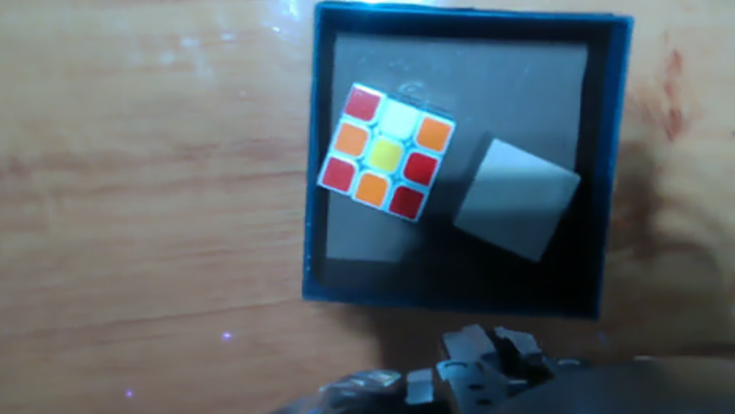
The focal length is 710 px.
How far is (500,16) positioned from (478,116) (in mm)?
84

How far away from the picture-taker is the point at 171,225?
0.43 m

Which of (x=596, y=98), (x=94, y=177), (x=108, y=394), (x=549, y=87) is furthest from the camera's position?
(x=108, y=394)

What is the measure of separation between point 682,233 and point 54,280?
379mm

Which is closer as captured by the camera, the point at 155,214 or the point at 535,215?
the point at 535,215

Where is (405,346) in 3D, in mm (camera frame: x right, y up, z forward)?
(23, -86, 444)

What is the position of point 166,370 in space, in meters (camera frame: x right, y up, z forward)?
(-0.126, -0.103, 0.452)

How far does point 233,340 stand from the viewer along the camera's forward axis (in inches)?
17.59

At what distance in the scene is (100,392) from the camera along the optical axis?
0.46 m

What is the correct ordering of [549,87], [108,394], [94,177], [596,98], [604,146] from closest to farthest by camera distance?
1. [604,146]
2. [596,98]
3. [549,87]
4. [94,177]
5. [108,394]

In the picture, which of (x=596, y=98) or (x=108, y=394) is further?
(x=108, y=394)

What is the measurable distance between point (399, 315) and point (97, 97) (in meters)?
0.22

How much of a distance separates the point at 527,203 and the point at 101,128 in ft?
0.82

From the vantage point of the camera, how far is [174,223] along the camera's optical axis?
433mm

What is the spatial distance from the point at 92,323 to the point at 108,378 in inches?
1.47

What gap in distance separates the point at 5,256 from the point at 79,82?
0.12m

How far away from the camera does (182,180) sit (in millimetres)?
427

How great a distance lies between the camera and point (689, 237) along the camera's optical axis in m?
0.42

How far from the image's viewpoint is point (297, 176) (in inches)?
16.72

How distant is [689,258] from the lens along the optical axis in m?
0.43

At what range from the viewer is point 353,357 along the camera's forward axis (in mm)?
446

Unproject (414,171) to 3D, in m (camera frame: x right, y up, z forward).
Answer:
(0.024, 0.018, 0.357)

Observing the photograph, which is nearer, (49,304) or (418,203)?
(418,203)
